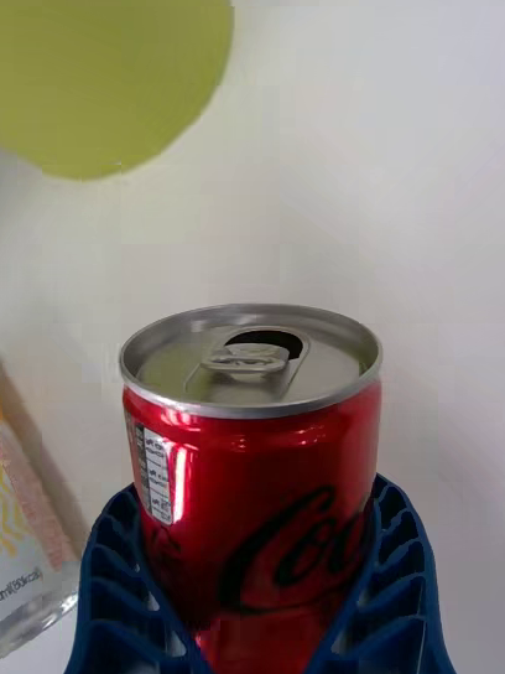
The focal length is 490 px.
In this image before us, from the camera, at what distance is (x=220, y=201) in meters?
0.241

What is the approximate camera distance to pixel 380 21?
23.0cm

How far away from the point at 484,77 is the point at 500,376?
0.132 metres

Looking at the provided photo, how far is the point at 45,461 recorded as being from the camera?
247 millimetres

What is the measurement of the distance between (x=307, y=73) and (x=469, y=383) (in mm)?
168

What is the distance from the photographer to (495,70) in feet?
0.677

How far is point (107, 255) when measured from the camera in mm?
259

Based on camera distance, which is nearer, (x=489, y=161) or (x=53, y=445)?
(x=489, y=161)

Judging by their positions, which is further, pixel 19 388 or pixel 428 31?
pixel 19 388

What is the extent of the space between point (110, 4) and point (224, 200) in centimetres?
9.3

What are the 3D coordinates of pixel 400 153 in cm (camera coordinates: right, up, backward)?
(6.6, 8.3, -21.4)

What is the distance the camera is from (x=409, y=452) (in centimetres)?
19.0

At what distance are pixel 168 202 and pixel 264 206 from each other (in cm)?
5.4

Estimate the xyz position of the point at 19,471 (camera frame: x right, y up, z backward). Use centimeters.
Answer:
(-10.5, -6.0, -22.0)

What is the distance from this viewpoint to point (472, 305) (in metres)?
0.192

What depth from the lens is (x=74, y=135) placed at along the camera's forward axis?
231mm

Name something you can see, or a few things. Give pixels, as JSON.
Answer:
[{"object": "red Coca-Cola can", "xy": [254, 472]}]

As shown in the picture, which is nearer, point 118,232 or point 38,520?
point 38,520
